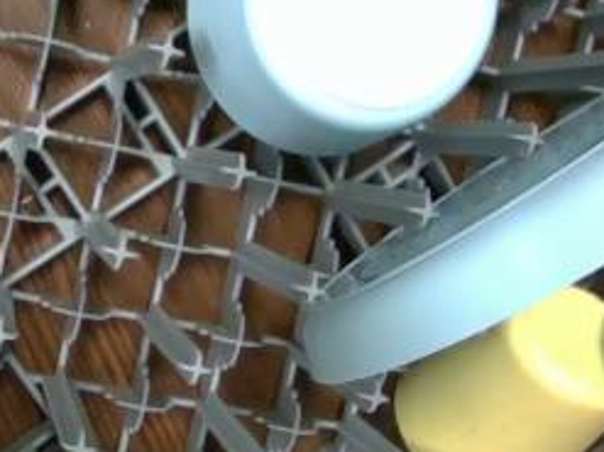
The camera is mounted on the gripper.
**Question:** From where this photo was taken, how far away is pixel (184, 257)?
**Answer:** 37.5 cm

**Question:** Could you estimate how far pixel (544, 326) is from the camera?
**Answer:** 33.4 cm

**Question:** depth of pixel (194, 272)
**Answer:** 37.7 cm

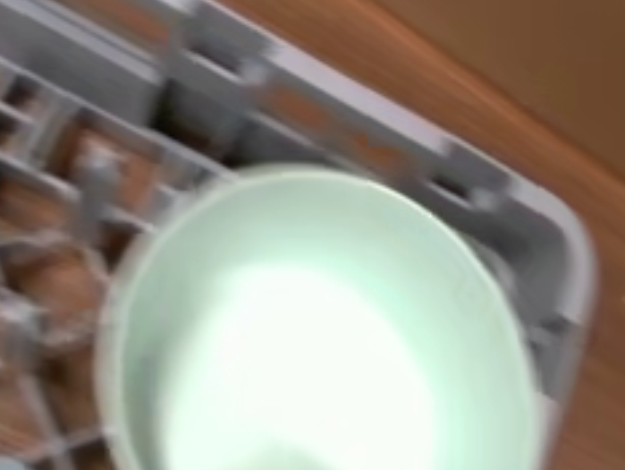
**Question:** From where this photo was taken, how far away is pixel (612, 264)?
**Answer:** 42.9 cm

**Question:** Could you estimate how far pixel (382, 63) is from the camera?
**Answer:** 41.7 cm

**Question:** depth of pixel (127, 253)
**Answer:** 34.9 cm

